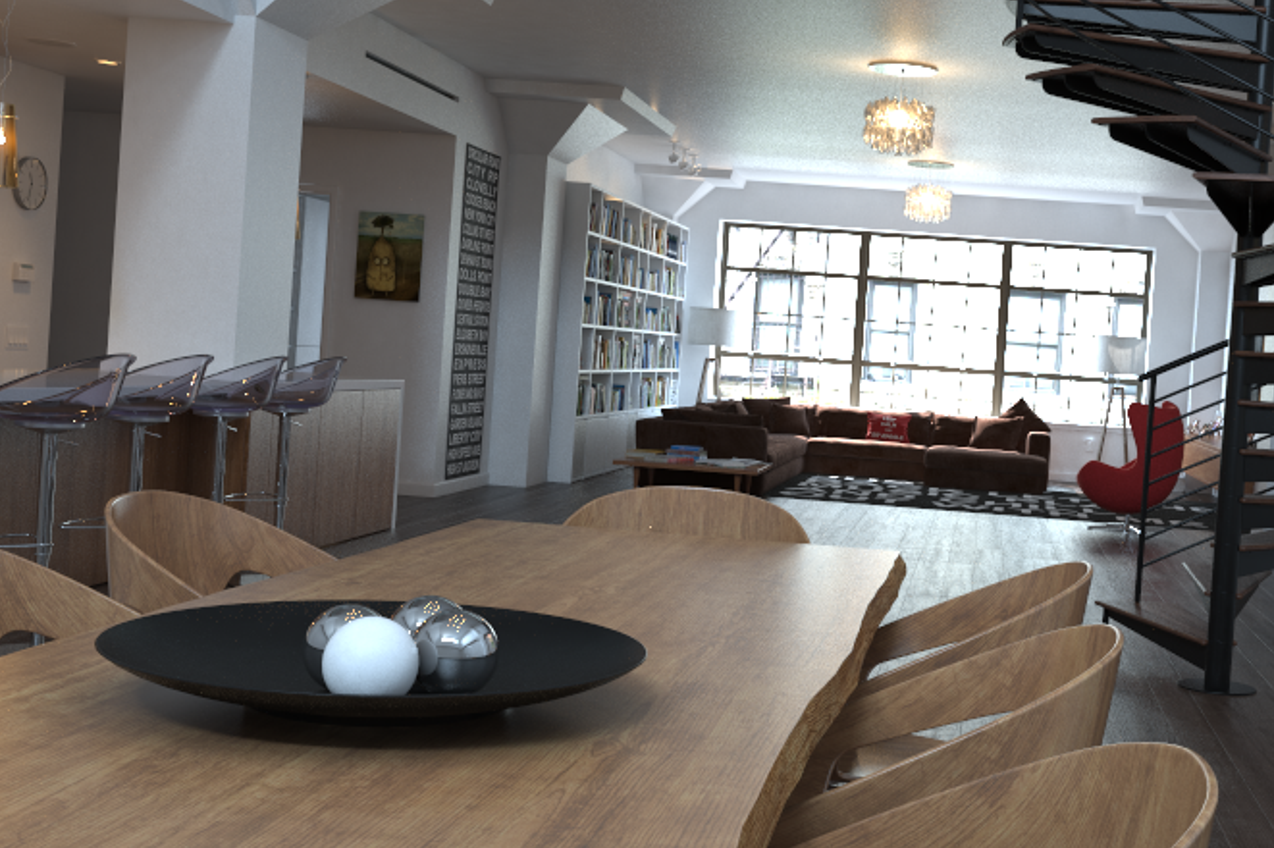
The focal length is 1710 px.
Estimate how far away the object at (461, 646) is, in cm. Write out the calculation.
Edges: (458, 609), (458, 692)
Actual size ≈ 9.3 cm
Size in pixels = 692 - 609 = 83 px
Distance from the camera = focal length · actual size / size in pixels = 1710 · 9.3 / 83 = 191.6 cm
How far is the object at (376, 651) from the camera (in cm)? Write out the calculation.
Edges: (322, 656), (418, 656)
Actual size ≈ 10.4 cm
Size in pixels = 418 - 322 = 96 px
Distance from the camera = focal length · actual size / size in pixels = 1710 · 10.4 / 96 = 185.2 cm
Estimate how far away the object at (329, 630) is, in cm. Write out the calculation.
Edges: (371, 607), (310, 675)
Actual size ≈ 10.3 cm
Size in pixels = √((371 - 310)² + (675 - 607)²) = 91 px
Distance from the camera = focal length · actual size / size in pixels = 1710 · 10.3 / 91 = 193.5 cm
